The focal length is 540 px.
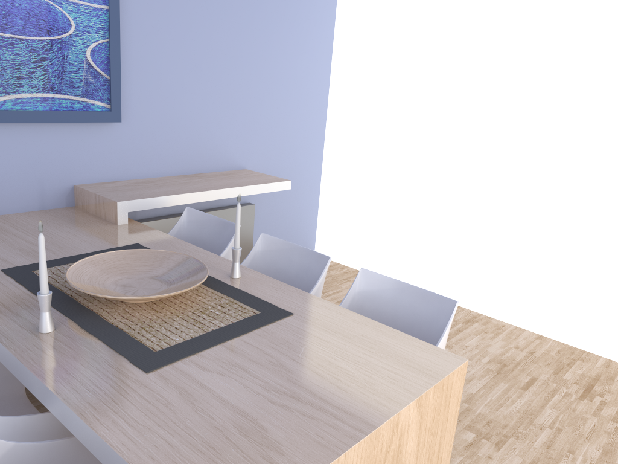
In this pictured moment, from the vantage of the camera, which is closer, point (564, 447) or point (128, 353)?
point (128, 353)

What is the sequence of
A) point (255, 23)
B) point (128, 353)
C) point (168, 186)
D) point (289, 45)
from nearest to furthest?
point (128, 353), point (168, 186), point (255, 23), point (289, 45)

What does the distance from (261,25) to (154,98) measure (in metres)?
0.99

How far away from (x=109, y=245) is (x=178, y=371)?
3.79 feet

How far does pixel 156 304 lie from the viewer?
6.14ft

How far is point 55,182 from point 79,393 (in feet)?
6.22

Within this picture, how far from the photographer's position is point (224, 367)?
1518 mm

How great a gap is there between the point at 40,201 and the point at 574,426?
2.97 meters

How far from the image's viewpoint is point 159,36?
3.17 meters

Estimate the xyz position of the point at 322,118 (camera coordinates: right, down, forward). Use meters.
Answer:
(0.11, -0.95, 4.46)

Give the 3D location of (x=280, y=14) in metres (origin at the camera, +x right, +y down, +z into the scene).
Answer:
(-0.21, -1.56, 3.84)

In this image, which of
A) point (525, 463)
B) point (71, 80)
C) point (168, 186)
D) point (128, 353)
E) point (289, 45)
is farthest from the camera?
point (289, 45)

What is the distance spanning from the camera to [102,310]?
5.88 feet

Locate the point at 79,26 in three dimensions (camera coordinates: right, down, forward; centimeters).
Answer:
(-118, -105, 275)

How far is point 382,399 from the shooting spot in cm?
143

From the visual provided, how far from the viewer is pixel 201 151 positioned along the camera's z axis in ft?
11.8

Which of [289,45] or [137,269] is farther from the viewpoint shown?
[289,45]

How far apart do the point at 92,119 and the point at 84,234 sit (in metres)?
0.73

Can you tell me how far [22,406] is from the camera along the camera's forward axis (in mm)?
1772

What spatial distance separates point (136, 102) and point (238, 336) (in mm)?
1999

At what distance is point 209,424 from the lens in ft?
4.16

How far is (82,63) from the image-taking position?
2805mm
